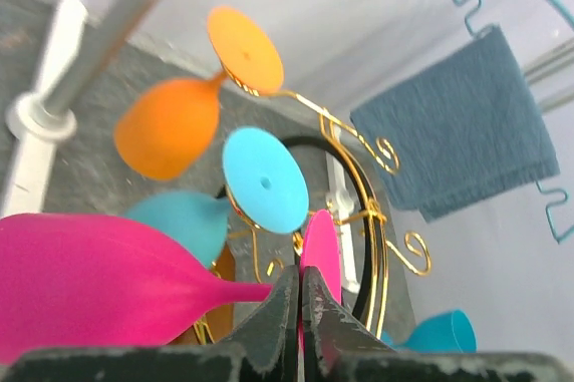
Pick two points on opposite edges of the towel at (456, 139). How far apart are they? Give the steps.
Actual size ~ 20.5 cm
Edges: (424, 70), (485, 199)
Size in the image = sqrt((485 - 424)**2 + (199 - 70)**2) = 143 px
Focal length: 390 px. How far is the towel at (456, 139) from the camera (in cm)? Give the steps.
Depth = focal length * actual size / size in the image = 390 * 20.5 / 143 = 55.9 cm
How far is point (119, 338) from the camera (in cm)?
16.7
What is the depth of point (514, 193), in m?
0.809
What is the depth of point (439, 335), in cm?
64.0
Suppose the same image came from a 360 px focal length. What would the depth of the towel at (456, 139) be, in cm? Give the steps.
Depth = focal length * actual size / size in the image = 360 * 20.5 / 143 = 51.6 cm
